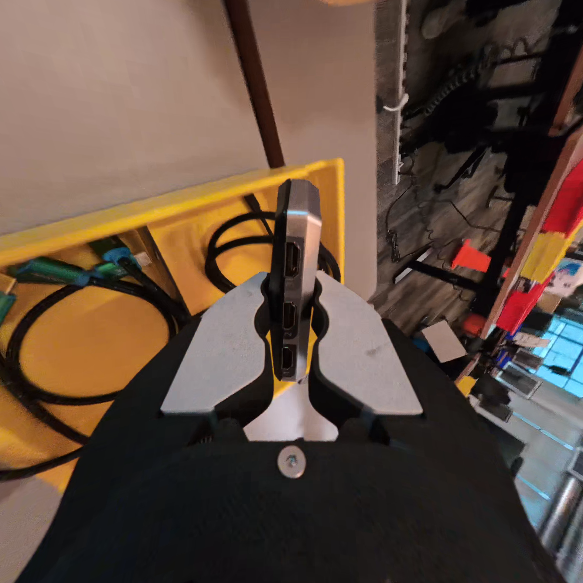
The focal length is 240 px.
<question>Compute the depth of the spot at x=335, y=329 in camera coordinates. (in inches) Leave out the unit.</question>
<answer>3.5</answer>
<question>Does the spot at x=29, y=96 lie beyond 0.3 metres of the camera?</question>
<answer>no</answer>
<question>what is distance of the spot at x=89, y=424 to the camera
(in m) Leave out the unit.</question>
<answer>0.249</answer>
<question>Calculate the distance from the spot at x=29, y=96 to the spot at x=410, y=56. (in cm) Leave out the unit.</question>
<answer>171.3</answer>
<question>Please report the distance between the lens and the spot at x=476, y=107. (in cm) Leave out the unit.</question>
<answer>132.0</answer>
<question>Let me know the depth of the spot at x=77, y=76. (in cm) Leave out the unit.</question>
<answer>15.6</answer>
